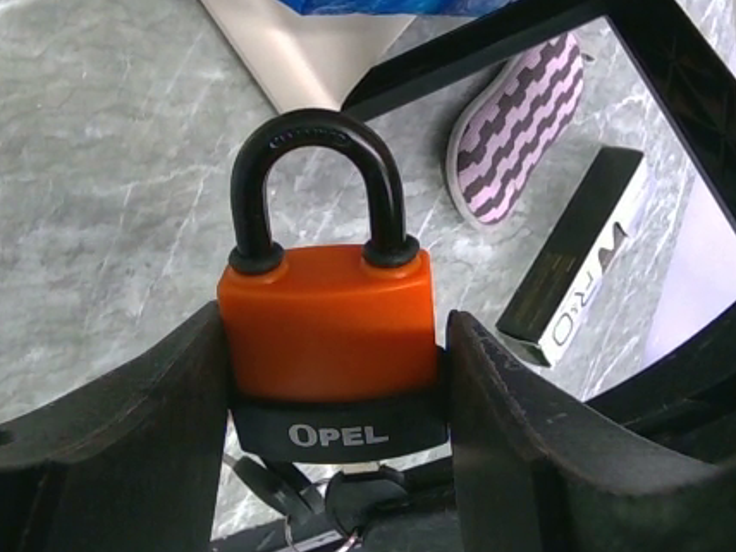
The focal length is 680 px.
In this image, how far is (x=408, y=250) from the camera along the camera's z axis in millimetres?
128

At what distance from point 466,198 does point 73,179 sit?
239 millimetres

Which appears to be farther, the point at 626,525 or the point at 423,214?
the point at 423,214

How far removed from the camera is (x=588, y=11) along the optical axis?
28.4 cm

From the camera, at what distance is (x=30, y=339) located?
267 millimetres

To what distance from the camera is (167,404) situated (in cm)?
9.3

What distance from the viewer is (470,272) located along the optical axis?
1.557 ft

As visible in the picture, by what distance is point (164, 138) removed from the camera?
0.920ft

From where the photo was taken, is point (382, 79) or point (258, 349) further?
point (382, 79)

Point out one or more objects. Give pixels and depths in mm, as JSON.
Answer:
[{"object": "spare key", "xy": [276, 487], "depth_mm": 181}, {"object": "orange padlock", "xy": [327, 331], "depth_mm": 128}]

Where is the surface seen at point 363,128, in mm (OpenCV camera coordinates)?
(-1, -26, 119)

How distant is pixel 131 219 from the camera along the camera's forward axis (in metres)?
0.281

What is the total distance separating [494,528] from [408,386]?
49 millimetres

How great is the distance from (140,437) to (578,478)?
51mm

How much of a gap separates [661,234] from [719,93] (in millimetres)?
513

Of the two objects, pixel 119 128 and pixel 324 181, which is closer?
pixel 119 128

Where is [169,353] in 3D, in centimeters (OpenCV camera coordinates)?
(-3.2, 1.2, 11.0)

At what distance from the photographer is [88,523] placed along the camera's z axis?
0.068 metres
